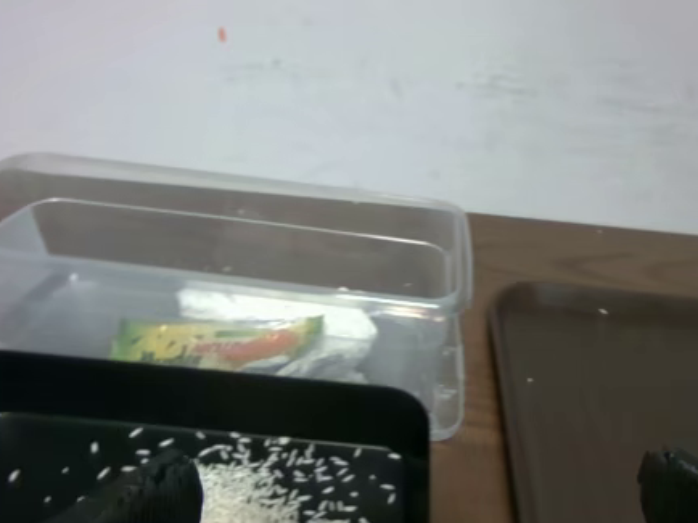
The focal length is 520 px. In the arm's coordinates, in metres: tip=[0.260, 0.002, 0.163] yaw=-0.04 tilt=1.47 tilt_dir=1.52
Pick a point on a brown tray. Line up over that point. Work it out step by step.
Brown tray: pixel (655, 375)
Where the gripper would land: below the image
Error right in the image: about 0.205 m
Error up in the image: about 0.240 m
Image right, in the arm's axes = (cos(yaw), sin(yaw)) = (cos(-0.04), sin(-0.04)) = (0.999, -0.040)
Image up, in the arm's axes = (-sin(yaw), cos(yaw)) = (0.040, 0.999)
Move = error right * image right + error up * image up = 0.205 * (0.999, -0.040) + 0.240 * (0.040, 0.999) = (0.214, 0.232) m
Goal = tip + move = (0.260, 0.002) + (0.214, 0.232) = (0.474, 0.234) m
Distance to move = sqrt(0.214^2 + 0.232^2) = 0.316 m
Lined up to begin with (within 0.02 m)? 0.316 >= 0.02, so no
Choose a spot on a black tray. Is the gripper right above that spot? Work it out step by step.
Black tray: pixel (4, 411)
Where the gripper would land: below the image
Error right in the image: about -0.225 m
Error up in the image: about 0.158 m
Image right, in the arm's axes = (cos(yaw), sin(yaw)) = (cos(-0.04), sin(-0.04)) = (0.999, -0.040)
Image up, in the arm's axes = (-sin(yaw), cos(yaw)) = (0.040, 0.999)
Move = error right * image right + error up * image up = -0.225 * (0.999, -0.040) + 0.158 * (0.040, 0.999) = (-0.218, 0.167) m
Goal = tip + move = (0.260, 0.002) + (-0.218, 0.167) = (0.042, 0.169) m
Distance to move = sqrt((-0.218)^2 + 0.167^2) = 0.275 m
Lined up (within 0.02 m)? 0.275 >= 0.02, so no
